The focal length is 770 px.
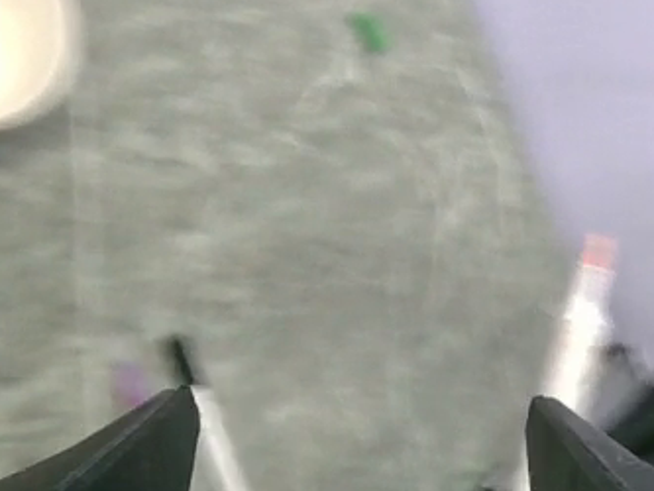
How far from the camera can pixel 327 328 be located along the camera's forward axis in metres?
0.51

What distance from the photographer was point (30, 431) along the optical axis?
372 mm

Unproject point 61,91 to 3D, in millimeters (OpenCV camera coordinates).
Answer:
(-140, -81, 430)

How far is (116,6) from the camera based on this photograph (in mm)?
467

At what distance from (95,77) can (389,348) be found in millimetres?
256

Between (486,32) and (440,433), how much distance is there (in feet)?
1.28

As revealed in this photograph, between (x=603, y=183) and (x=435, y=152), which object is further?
(x=603, y=183)

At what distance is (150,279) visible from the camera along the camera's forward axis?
0.43m

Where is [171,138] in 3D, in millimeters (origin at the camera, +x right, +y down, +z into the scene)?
(-90, -62, 468)

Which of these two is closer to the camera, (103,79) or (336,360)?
(103,79)

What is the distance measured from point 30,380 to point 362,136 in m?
0.30

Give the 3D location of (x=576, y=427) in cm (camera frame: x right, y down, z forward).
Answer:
(3.9, 2.9, 11.6)

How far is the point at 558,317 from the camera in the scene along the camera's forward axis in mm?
690

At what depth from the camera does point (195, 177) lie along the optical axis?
0.47 metres

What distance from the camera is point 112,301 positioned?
41.7 cm

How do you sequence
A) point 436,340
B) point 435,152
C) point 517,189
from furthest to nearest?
1. point 517,189
2. point 435,152
3. point 436,340

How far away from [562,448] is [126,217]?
356mm

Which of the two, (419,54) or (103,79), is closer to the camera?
(103,79)

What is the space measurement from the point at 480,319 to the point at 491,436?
9.5 cm

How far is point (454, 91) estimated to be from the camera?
668 millimetres

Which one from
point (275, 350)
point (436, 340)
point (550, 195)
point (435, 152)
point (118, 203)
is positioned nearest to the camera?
point (118, 203)

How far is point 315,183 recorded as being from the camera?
0.53 meters

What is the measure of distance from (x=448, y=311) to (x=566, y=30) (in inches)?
11.88
